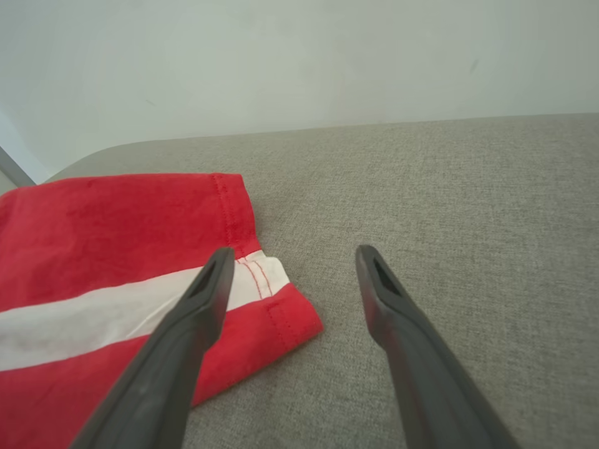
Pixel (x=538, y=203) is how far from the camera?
About 6.1 inches.
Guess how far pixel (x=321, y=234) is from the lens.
About 6.9 inches.
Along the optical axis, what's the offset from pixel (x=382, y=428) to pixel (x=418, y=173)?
About 3.8 inches.
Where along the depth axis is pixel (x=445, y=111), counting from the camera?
About 15.4 inches.
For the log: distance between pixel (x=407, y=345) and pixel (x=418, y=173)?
About 6.0 inches.
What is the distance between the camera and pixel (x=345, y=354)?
About 4.8 inches.
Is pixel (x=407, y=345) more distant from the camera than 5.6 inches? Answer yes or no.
No.
